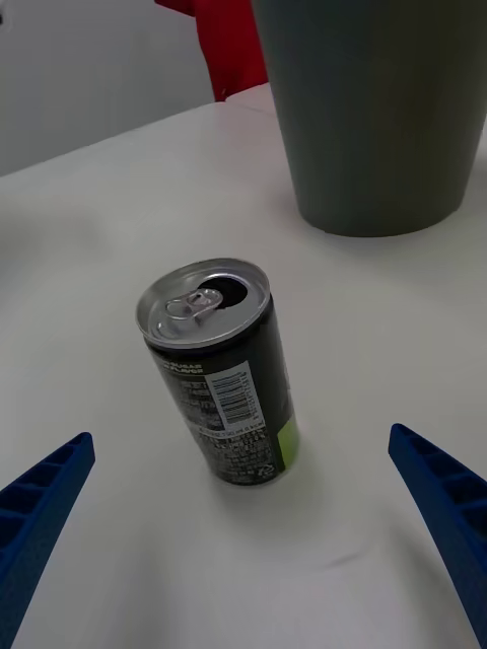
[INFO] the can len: 108 mm
